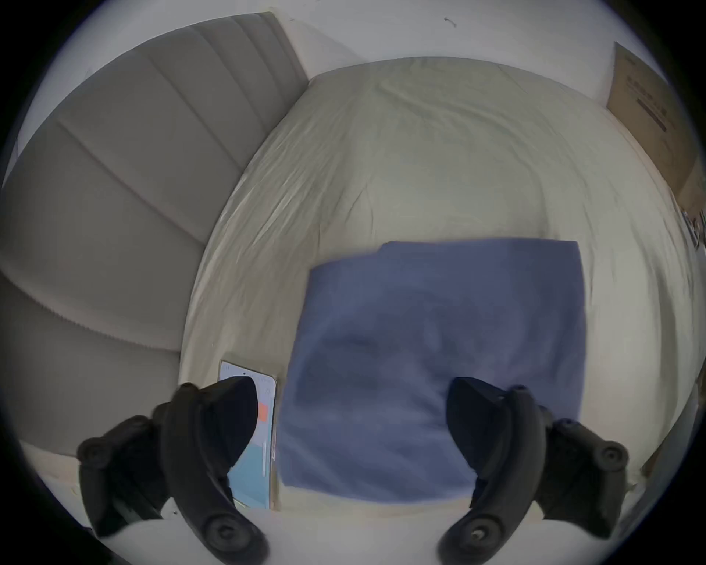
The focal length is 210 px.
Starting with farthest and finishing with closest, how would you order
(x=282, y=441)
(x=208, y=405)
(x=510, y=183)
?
(x=510, y=183) > (x=282, y=441) > (x=208, y=405)

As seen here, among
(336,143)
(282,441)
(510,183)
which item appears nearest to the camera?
(282,441)

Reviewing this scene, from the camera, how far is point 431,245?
0.546 ft

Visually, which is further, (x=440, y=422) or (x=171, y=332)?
(x=171, y=332)

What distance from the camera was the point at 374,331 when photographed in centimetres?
15.5

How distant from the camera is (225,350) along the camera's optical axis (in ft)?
0.63

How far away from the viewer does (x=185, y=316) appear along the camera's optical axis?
0.737ft

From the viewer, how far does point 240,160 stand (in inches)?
11.84

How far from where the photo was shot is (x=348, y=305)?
0.17 meters

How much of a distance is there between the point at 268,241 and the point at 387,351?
0.576ft

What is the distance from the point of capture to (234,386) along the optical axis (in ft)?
0.24

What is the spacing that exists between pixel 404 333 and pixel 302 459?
0.14 m

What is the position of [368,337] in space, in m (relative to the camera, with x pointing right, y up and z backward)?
(0.011, -0.041, -0.155)

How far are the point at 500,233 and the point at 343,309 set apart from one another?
0.15 m

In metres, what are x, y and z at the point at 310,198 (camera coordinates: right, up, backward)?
(-0.050, 0.101, -0.231)

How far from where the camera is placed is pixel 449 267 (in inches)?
6.12

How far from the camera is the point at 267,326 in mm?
186

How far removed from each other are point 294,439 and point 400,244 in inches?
7.53

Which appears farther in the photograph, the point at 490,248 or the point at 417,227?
the point at 417,227

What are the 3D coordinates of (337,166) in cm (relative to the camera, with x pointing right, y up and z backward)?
(-2.1, 14.9, -24.0)

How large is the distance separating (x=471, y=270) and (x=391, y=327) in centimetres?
7.9

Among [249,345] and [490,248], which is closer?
[490,248]

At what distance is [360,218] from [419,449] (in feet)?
0.67
